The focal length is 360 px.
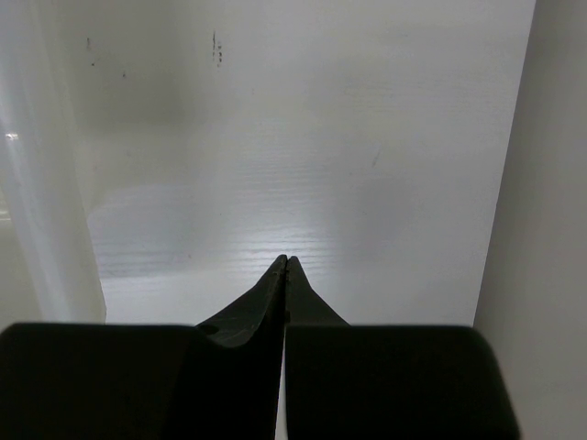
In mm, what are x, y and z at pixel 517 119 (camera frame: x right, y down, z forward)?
(174, -79, 288)

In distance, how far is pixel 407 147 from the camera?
0.27m

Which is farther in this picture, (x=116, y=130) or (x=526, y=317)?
(x=526, y=317)

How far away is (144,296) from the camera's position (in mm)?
255

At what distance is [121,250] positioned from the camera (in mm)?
240

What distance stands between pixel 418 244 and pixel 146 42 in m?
0.24

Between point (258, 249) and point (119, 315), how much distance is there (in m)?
0.11

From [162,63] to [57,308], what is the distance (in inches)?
6.84

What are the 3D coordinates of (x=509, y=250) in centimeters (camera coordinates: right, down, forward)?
(19.0, 3.0, 32.6)

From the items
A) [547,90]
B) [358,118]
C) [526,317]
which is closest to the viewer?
[358,118]

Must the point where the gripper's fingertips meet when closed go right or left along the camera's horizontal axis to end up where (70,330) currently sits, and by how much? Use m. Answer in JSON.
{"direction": "left", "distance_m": 0.016}

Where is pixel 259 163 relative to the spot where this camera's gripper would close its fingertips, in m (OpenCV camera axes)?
(-0.023, -0.056, 0.097)

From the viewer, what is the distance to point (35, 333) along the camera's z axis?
0.111 ft

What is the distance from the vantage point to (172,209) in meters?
0.24

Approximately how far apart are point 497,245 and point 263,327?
309 mm

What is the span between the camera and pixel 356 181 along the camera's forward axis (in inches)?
10.59

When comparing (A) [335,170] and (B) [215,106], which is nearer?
(B) [215,106]

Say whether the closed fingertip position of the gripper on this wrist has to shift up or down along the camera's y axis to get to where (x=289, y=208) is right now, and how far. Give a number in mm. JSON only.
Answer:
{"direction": "up", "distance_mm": 26}

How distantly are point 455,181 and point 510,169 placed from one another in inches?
2.07

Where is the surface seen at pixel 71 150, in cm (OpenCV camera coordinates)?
(-13.9, -4.0, 21.5)

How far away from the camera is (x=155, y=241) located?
0.802ft

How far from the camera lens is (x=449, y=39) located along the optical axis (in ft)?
0.83

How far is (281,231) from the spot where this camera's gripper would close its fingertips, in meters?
0.12

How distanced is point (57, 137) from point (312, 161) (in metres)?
0.16

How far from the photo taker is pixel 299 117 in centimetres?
24.3

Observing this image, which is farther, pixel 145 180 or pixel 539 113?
pixel 539 113

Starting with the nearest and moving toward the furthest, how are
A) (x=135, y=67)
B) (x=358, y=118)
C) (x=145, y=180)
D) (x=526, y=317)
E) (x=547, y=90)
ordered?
(x=135, y=67), (x=145, y=180), (x=358, y=118), (x=547, y=90), (x=526, y=317)
